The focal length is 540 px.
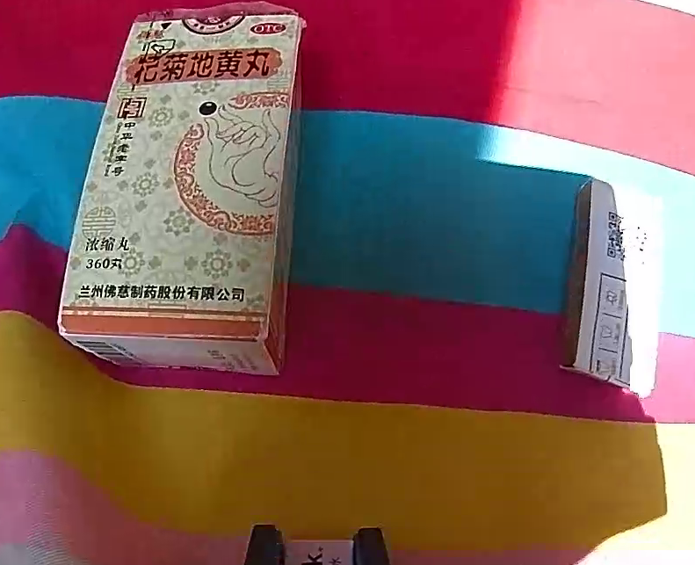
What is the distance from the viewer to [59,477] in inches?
4.92

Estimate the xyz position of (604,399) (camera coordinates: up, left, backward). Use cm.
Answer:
(-3.1, -7.7, -14.6)

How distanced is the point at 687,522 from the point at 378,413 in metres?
0.101

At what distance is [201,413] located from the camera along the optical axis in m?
0.136

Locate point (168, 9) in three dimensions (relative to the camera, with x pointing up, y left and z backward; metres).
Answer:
(0.125, 0.074, -0.210)

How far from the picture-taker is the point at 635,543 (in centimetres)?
12.3

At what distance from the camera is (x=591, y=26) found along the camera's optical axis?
0.654 ft

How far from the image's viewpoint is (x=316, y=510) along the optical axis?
12.5cm

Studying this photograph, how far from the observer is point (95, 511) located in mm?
120

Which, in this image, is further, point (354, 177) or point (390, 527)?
point (354, 177)

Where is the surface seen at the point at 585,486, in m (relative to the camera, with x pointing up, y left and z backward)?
(-0.053, -0.067, -0.131)

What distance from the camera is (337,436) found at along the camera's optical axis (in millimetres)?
137

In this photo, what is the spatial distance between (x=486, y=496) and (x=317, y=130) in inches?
4.98

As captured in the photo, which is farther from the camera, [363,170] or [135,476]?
[363,170]

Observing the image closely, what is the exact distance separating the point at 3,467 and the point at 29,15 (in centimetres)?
21.0

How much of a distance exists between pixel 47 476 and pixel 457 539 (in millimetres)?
111

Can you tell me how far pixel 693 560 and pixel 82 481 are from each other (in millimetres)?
176

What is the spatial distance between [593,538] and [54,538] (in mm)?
144

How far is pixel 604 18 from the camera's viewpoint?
19.8 centimetres

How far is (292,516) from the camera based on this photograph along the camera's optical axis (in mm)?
124
